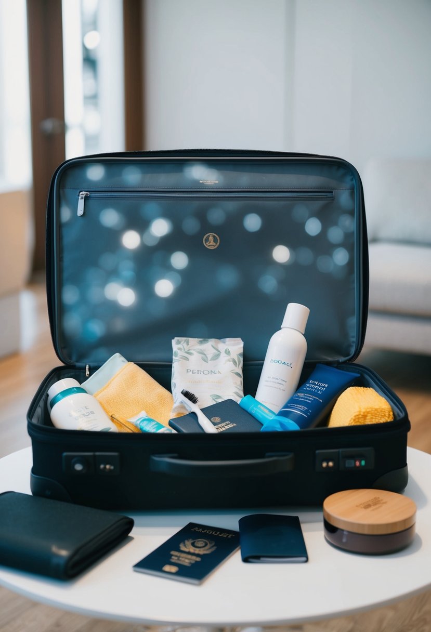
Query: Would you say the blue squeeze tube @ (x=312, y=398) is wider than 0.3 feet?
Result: nope
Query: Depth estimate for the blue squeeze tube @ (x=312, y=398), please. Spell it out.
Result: five feet
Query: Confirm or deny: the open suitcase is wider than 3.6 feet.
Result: nope
